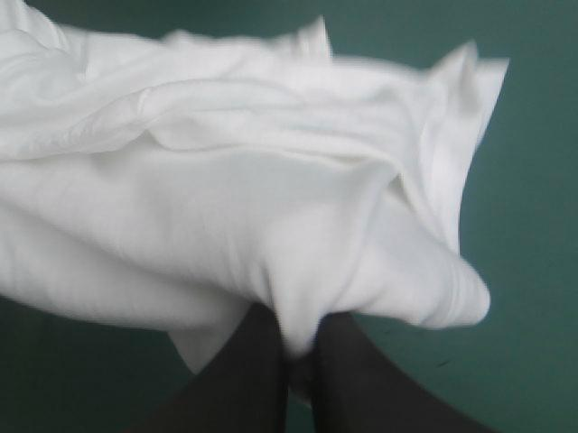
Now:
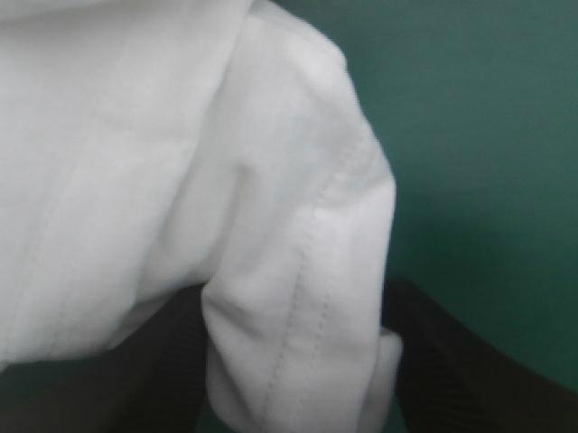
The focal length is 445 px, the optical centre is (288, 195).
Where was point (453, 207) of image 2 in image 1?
[469, 240]
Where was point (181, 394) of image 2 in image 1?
on the gripper
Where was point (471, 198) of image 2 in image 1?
[476, 238]
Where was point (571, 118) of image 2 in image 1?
[513, 216]
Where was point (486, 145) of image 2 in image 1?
[483, 219]
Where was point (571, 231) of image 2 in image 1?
[513, 260]
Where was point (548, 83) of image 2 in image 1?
[506, 202]
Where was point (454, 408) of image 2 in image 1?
on the gripper
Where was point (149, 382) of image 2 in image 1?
on the gripper
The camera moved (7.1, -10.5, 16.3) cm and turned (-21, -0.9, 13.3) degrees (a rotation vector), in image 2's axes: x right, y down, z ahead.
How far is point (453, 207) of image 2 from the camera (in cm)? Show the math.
Same point in image 1: (469, 240)
Lens distortion: small
With the camera's turn undone = (469, 240) rotated by (21, 0.9, -13.3) degrees = (472, 28)
Parallax in y = 28 − 207 = -179 px
Pixels from centre = 28 − 195 = -167 px
Depth = (focal length × move down − pixels from centre × move ahead) ÷ parallax = (445 × (-10.5) − (-167) × 16.3) ÷ (-179) = (-4672.5 − (-2722.1)) ÷ (-179) = -1950.4 ÷ (-179) = 10.9 cm
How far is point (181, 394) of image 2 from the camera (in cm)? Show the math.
Same point in image 1: it moves with the camera, so can't triangulate
Estimated depth ≈ 9.7 cm
